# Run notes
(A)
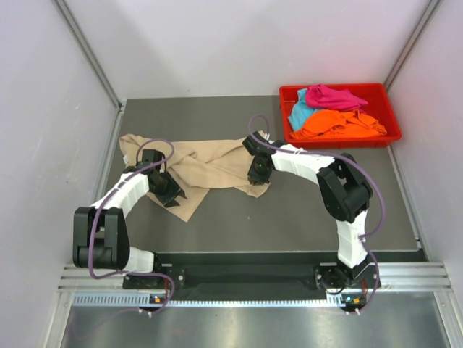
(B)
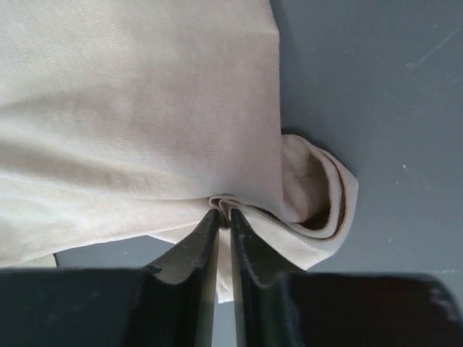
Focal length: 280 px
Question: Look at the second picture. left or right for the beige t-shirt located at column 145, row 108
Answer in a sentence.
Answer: In the photo, the beige t-shirt located at column 145, row 108 is found to the left of the gripper.

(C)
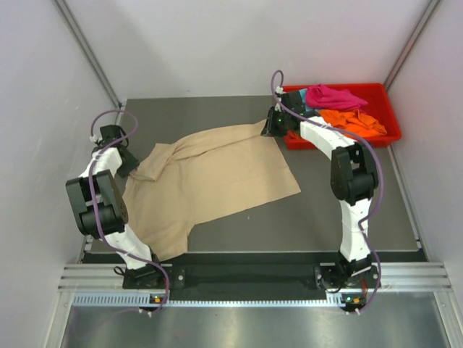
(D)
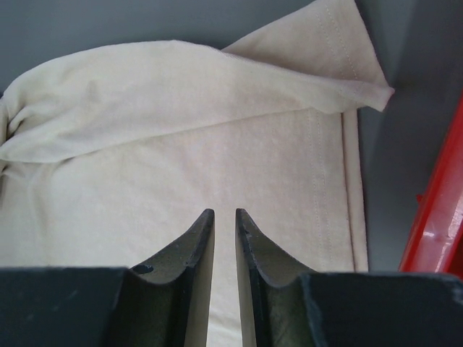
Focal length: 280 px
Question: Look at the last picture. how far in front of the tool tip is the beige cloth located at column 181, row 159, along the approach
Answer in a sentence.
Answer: Looking down the gripper's axis, the fingertips are behind the beige cloth located at column 181, row 159 by 9 centimetres.

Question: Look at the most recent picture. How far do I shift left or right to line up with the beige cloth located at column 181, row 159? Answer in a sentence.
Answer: For the fingers to line up with the beige cloth located at column 181, row 159, the hand should shift 4 centimetres left.

